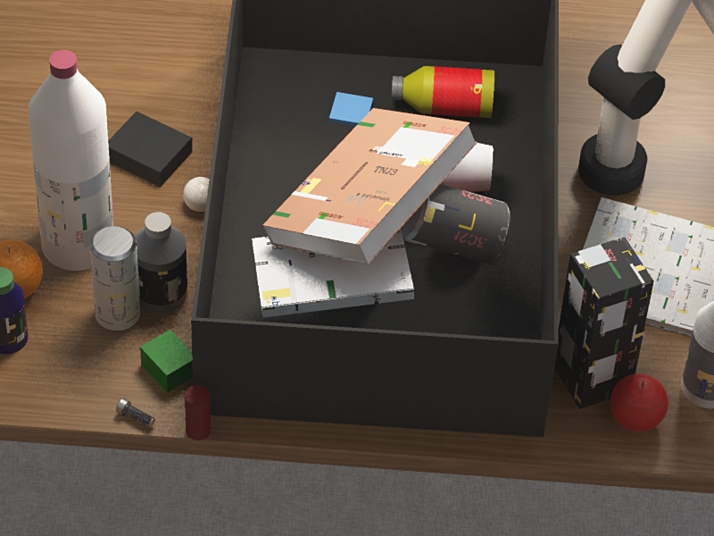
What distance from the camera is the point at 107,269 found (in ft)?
8.921

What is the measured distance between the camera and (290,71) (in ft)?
10.143

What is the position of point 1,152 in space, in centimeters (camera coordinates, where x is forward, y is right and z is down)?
(298.7, -44.4, -14.4)

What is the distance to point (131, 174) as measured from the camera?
2.970m

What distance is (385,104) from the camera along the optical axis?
306.0 centimetres

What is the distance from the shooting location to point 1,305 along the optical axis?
2720mm

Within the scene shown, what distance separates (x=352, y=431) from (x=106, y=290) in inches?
12.80

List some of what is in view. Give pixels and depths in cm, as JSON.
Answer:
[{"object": "can", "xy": [460, 224], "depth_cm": 273.2}, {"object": "cylinder", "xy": [197, 412], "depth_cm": 267.1}]

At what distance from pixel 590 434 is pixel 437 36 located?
621 mm

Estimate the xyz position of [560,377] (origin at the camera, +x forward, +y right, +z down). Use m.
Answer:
(2.784, 0.237, 0.127)

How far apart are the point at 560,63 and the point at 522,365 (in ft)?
2.037

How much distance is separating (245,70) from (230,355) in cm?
56.6

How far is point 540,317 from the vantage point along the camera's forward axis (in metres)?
2.841

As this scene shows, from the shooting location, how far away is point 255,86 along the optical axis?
307.3 cm

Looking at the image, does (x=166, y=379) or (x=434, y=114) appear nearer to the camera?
(x=166, y=379)

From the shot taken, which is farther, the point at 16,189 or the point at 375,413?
the point at 16,189

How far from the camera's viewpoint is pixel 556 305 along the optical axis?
2.636m
